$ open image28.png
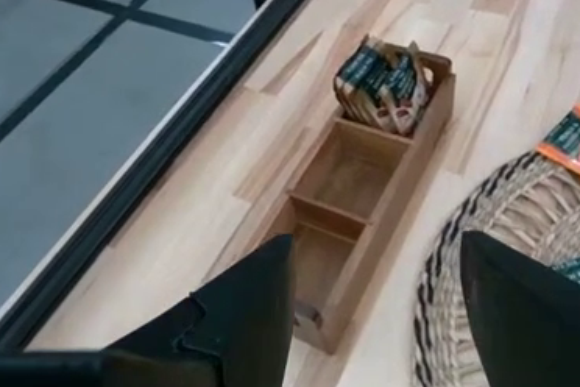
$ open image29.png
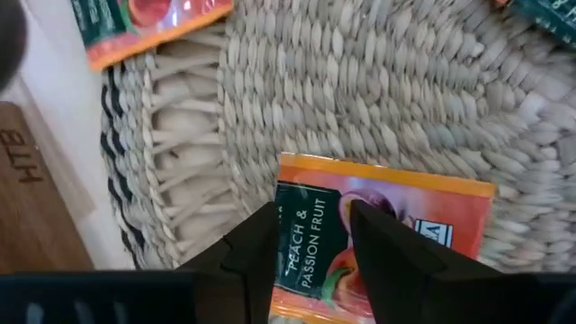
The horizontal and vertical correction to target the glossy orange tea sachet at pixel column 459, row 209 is 4.4 cm to the right and 1.1 cm up.
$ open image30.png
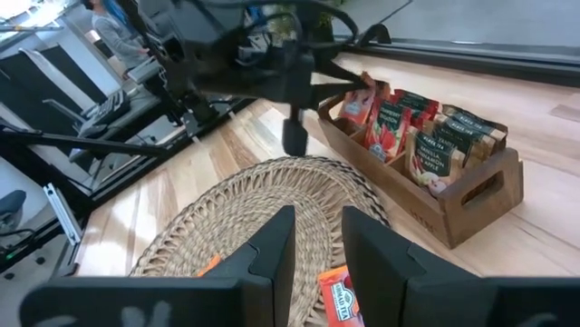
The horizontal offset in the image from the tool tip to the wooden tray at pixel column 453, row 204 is 11.3 cm to the right.
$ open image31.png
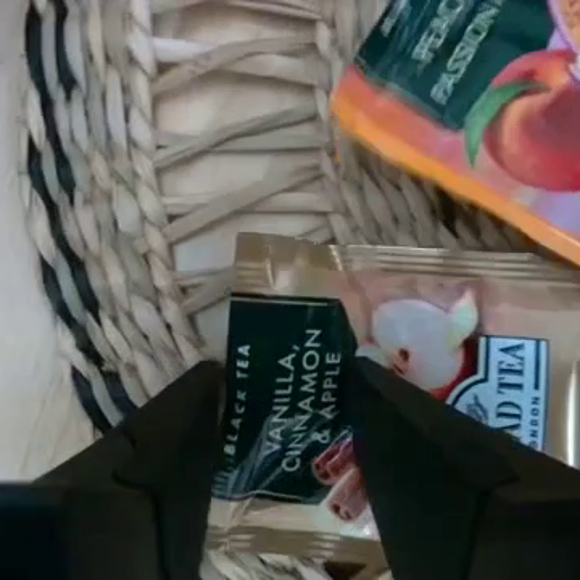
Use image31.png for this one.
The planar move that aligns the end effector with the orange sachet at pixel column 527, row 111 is 4.1 cm to the right and 5.4 cm up.
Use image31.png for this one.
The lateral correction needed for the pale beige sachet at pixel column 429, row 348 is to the right.
